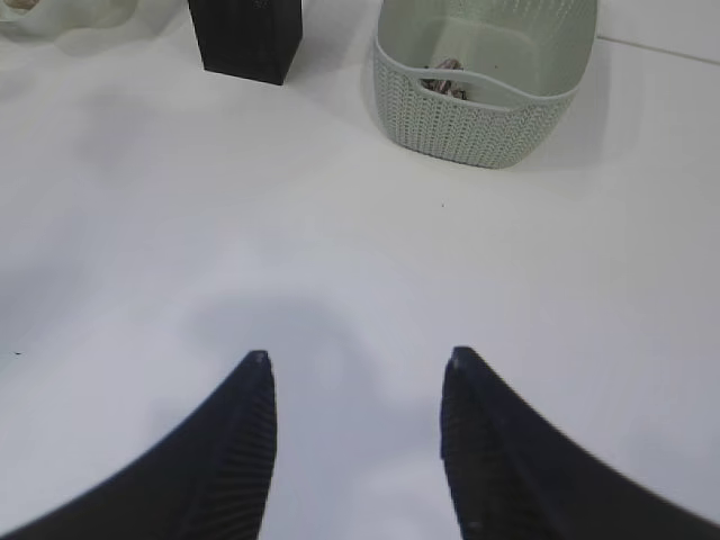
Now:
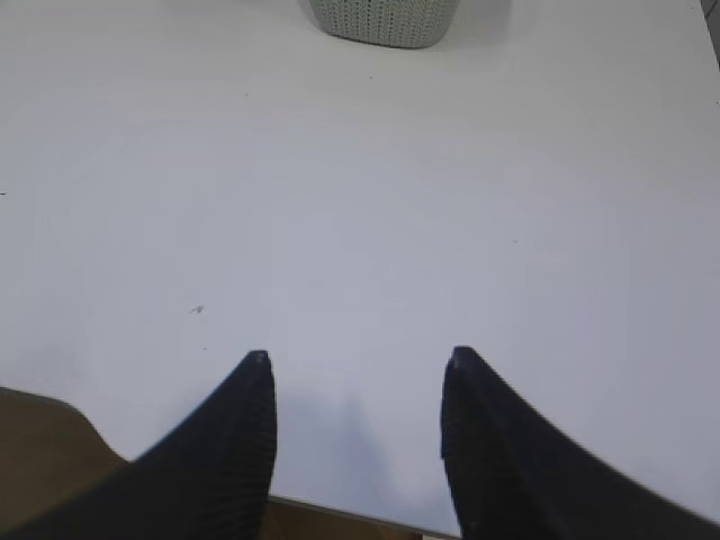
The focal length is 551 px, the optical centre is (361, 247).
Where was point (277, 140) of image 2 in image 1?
[334, 290]
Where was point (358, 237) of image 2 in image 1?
[426, 441]
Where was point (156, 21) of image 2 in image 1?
[203, 118]
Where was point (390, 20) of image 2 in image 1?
[472, 144]
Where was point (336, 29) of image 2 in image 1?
[407, 142]
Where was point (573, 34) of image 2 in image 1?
[682, 154]
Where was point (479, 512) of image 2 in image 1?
on the gripper
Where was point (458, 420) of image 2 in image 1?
on the gripper
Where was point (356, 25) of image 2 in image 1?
[430, 142]
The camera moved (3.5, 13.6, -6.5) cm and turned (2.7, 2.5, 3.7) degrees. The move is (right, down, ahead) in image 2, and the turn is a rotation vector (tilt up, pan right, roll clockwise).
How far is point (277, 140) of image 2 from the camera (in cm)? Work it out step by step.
Same point in image 1: (334, 290)
Lens distortion: small
Without the rotation = (334, 290) rotated by (-2.7, -2.5, -3.7) degrees = (313, 319)
Disparity in y = 319 − 140 = 179 px
Pixels from centre = 319 − 247 = 72 px
Depth = (focal length × move down − pixels from centre × move ahead) ÷ disparity = (551 × 13.6 − 72 × (-6.5)) ÷ 179 = (7493.6 − (-468)) ÷ 179 = 7961.6 ÷ 179 = 44.5 cm
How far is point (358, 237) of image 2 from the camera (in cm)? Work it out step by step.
Same point in image 1: (426, 441)
Lens distortion: small
Without the rotation = (426, 441) rotated by (-2.7, -2.5, -3.7) degrees = (416, 466)
Disparity in y = 466 − 237 = 229 px
Pixels from centre = 466 − 247 = 219 px
Depth = (focal length × move down − pixels from centre × move ahead) ÷ disparity = (551 × 13.6 − 219 × (-6.5)) ÷ 229 = (7493.6 − (-1423.5)) ÷ 229 = 8917.1 ÷ 229 = 38.9 cm
